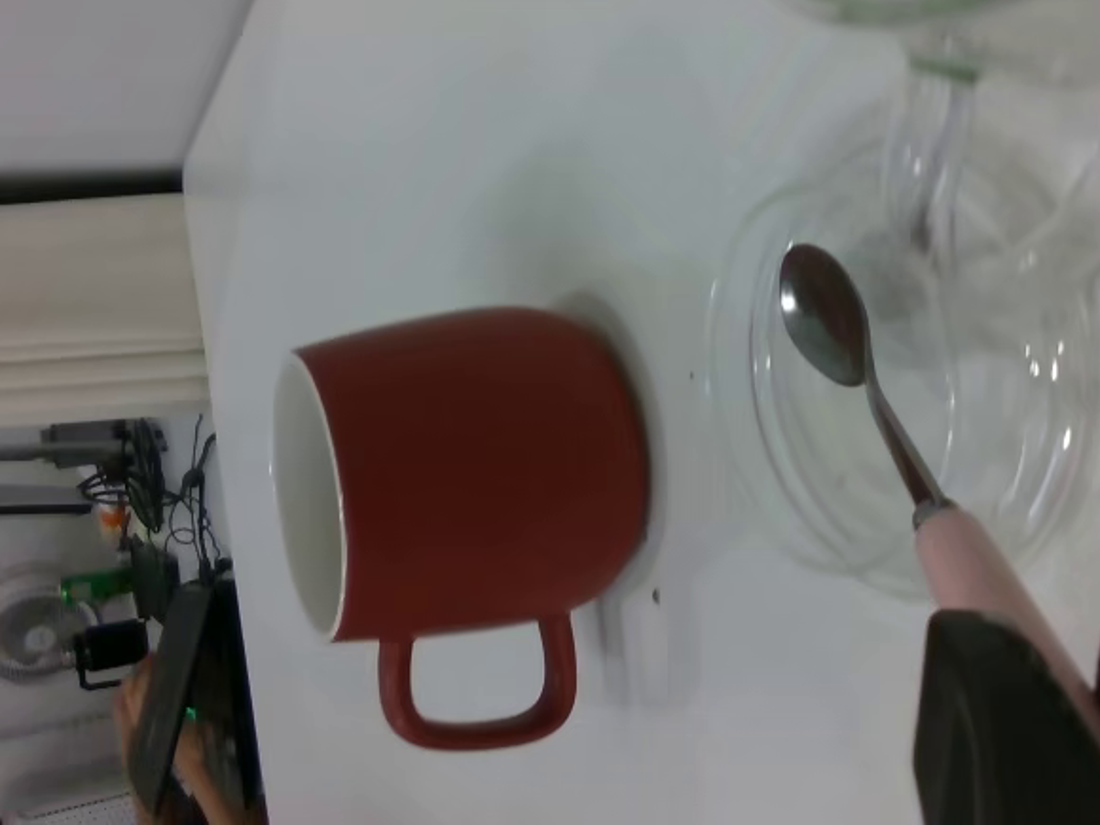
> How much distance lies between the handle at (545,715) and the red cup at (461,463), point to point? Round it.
9 centimeters
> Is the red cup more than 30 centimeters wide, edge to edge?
no
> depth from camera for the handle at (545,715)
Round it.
33 centimeters
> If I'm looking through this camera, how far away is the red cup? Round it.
29 centimeters
